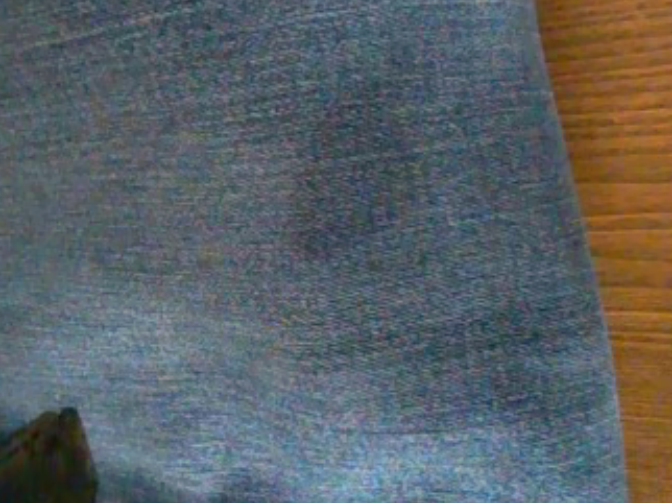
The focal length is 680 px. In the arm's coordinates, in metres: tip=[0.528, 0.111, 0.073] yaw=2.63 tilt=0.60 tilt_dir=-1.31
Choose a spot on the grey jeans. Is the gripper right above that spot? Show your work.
Grey jeans: at (165, 197)
Spot straight below the gripper: (499, 378)
Offset right in the picture ~ -0.064 m
Offset up in the picture ~ 0.033 m
Picture right, in the arm's axes = (cos(yaw), sin(yaw)) = (cos(2.63), sin(2.63)) = (-0.872, 0.490)
Picture up, in the arm's axes = (-sin(yaw), cos(yaw)) = (-0.490, -0.872)
Move = offset right * picture right + offset up * picture up = -0.064 * (-0.872, 0.490) + 0.033 * (-0.490, -0.872) = (0.040, -0.060) m
New position = tip + move = (0.528, 0.111) + (0.040, -0.060) = (0.568, 0.051) m
Length of the move = sqrt(0.040**2 + (-0.060)**2) = 0.072 m
Lined up (within 0.02 m)? 0.072 >= 0.02, so no
